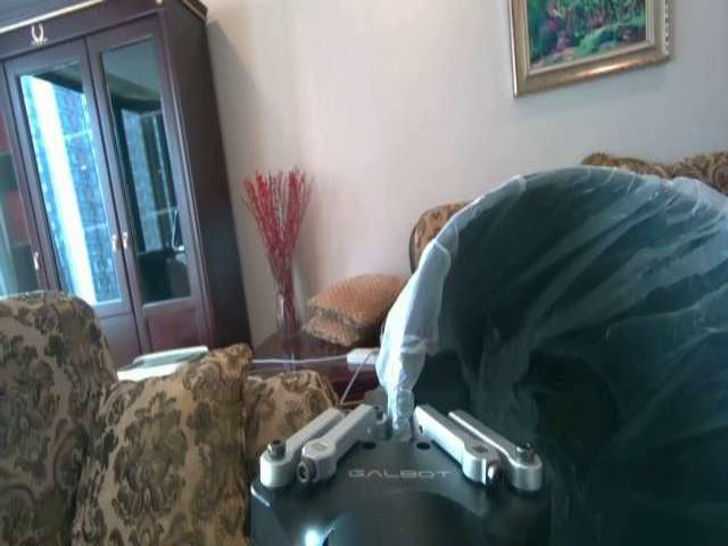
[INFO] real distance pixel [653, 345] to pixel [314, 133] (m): 2.2
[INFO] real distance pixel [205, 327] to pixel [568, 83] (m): 2.3
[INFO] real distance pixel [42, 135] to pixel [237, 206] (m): 1.1
